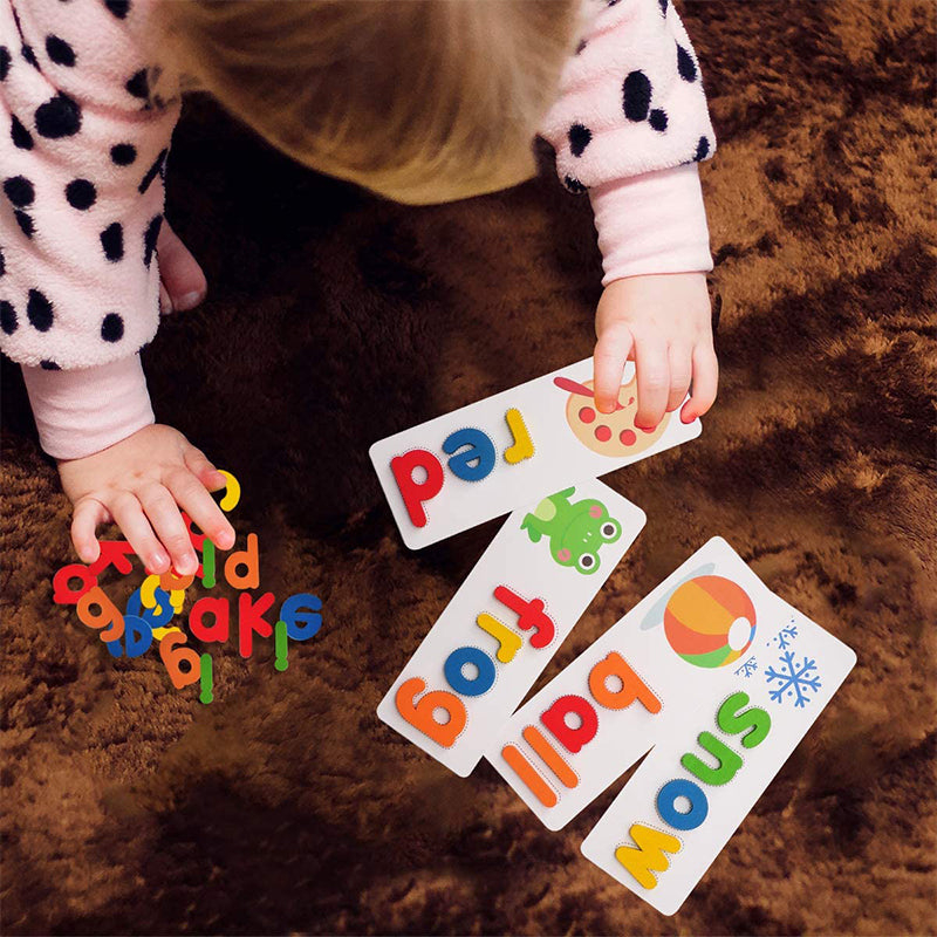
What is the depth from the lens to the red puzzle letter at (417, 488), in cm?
74.0
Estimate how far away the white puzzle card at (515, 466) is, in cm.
74.9
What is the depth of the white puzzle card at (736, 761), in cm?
72.4
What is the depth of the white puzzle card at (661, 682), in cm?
73.3
